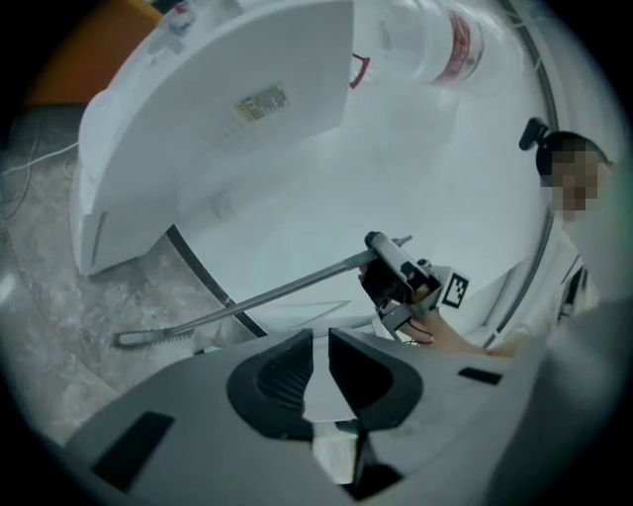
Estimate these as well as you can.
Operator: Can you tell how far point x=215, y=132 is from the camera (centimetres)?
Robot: 38.0 cm.
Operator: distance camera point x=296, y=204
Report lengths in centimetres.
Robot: 52.0 cm.
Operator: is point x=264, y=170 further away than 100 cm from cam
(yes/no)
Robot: No.
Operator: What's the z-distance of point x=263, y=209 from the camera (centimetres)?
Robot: 52.2 cm.
